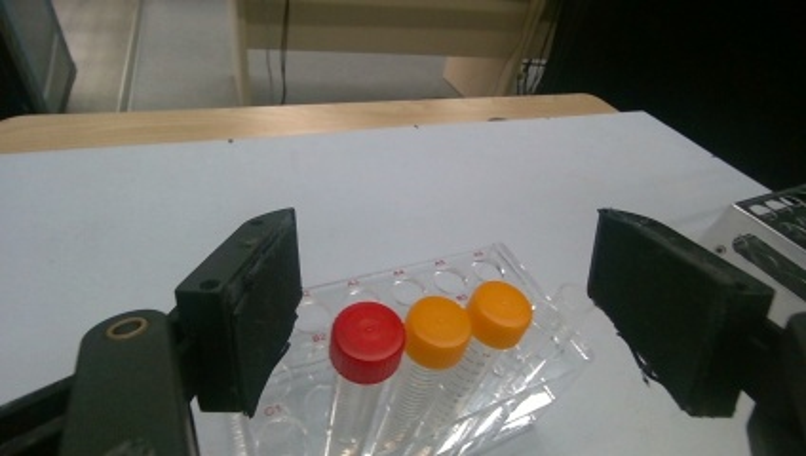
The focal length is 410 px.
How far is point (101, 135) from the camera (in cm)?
39.3
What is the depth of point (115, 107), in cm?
160.7
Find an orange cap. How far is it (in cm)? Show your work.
Position in the image: (438, 320)
Edge pixels: (438, 297), (438, 369)
Size in pixels = 369 - 297 = 72 px
Physical size ≈ 2.2 cm
Depth = focal length * physical size / size in pixels = 410 * 2.2 / 72 = 12.5 cm
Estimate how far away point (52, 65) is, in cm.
134.9
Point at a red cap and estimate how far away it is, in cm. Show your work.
Position in the image: (367, 335)
Edge pixels: (366, 303), (366, 382)
Size in pixels = 382 - 303 = 79 px
Physical size ≈ 2.2 cm
Depth = focal length * physical size / size in pixels = 410 * 2.2 / 79 = 11.4 cm
